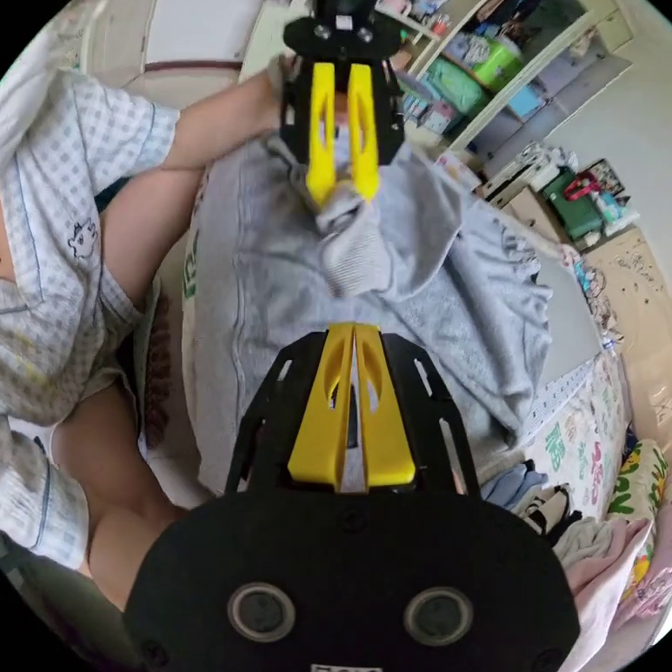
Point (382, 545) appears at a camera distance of 0.040 m.
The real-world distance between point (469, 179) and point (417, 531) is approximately 2.335 m.
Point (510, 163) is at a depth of 1.394 m.
